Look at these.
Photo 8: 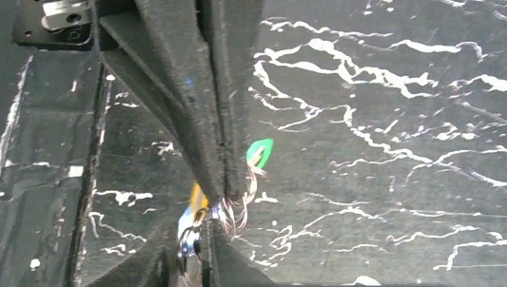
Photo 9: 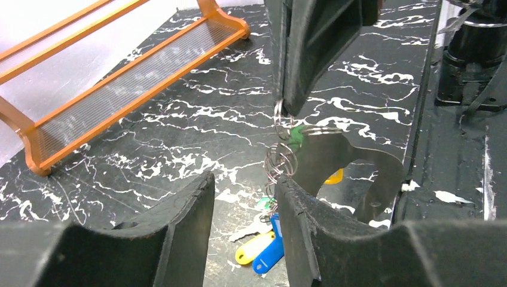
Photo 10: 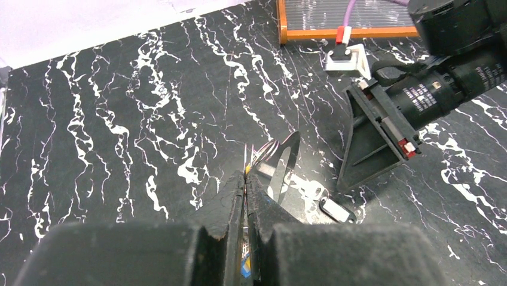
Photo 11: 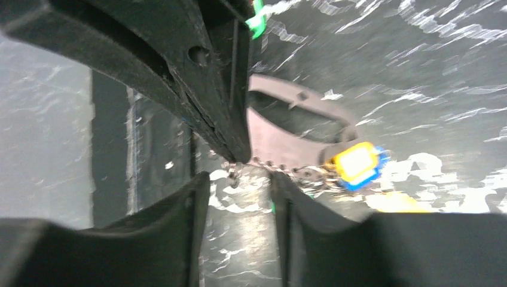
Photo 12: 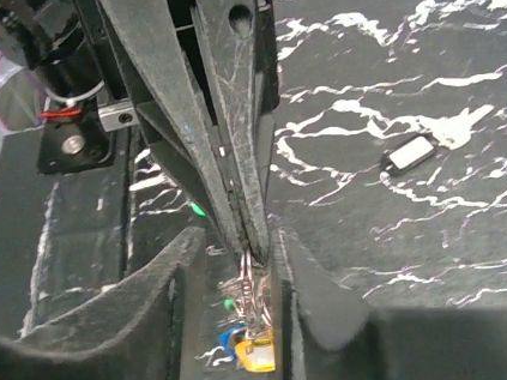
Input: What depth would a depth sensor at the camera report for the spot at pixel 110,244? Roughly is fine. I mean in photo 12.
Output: It's roughly 41cm from the lens.
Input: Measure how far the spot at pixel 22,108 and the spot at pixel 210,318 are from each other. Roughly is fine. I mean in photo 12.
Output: roughly 30cm
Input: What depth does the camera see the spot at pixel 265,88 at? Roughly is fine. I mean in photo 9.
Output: It's roughly 45cm from the lens.
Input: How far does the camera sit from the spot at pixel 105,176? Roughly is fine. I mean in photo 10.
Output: It's 36cm away.
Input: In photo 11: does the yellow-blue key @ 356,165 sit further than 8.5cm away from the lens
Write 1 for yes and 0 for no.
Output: 1
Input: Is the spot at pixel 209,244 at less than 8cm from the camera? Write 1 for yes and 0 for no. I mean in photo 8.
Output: 0
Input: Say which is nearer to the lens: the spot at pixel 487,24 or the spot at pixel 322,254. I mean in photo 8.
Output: The spot at pixel 322,254 is in front.
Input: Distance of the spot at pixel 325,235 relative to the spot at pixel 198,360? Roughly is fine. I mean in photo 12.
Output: About 12cm, straight-line.
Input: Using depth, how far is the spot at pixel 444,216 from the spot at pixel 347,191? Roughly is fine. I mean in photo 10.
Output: Roughly 11cm.
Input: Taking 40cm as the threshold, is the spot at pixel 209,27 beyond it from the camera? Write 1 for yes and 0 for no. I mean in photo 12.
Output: 0
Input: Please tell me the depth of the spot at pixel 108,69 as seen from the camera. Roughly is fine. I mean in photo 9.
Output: I'd estimate 69cm.
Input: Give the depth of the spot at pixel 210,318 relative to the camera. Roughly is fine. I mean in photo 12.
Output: Somewhere near 37cm.
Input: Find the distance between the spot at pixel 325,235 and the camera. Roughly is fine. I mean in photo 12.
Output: Close to 38cm.
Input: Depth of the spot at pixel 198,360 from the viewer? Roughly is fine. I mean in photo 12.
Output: 35cm.
